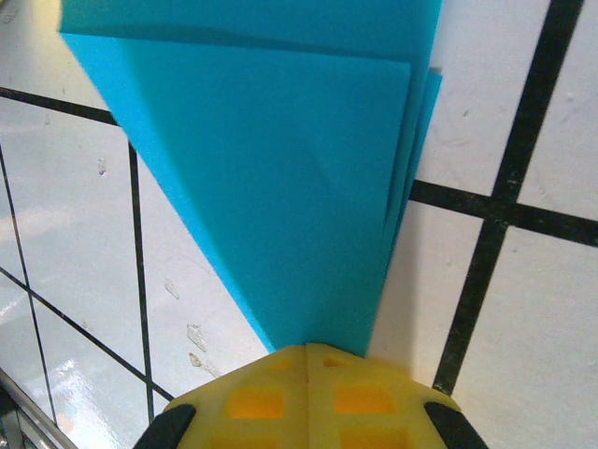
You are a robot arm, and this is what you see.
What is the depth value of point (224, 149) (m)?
0.081 m
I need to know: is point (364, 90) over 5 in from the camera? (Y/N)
N
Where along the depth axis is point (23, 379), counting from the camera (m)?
0.244 m
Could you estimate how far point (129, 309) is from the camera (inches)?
5.5 in
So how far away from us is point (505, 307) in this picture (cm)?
6.5 cm
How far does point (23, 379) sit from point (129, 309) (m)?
0.174 m
